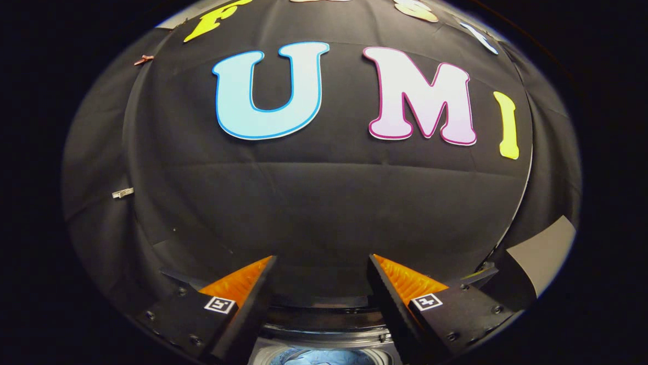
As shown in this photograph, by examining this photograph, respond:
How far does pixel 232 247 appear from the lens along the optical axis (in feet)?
1.666

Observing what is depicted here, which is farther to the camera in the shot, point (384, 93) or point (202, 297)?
point (384, 93)

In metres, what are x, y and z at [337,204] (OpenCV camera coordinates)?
(0.034, 0.063, 0.453)

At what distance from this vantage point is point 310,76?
14.47 inches

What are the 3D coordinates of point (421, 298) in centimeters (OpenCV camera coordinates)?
(5.1, 6.8, 6.3)

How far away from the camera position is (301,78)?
0.370 m

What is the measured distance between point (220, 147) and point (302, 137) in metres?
0.229

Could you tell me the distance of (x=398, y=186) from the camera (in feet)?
1.430

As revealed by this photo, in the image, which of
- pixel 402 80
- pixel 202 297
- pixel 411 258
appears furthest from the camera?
pixel 411 258

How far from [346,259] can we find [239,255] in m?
0.358

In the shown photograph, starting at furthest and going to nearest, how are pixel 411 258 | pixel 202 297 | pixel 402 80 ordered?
pixel 411 258, pixel 402 80, pixel 202 297

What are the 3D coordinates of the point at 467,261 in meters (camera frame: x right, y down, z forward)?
(0.609, 0.375, 0.504)

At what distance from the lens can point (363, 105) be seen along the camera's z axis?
1.269 feet

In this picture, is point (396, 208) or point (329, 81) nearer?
point (329, 81)

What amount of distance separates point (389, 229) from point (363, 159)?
0.778ft

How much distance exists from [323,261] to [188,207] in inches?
19.41

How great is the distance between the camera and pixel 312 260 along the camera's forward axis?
50.4cm

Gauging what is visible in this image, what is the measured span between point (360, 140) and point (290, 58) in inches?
12.37

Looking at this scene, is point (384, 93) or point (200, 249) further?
point (200, 249)

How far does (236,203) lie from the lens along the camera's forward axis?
46.3cm

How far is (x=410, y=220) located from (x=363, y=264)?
0.713 feet

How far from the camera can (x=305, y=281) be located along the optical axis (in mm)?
535

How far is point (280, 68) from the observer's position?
362 mm
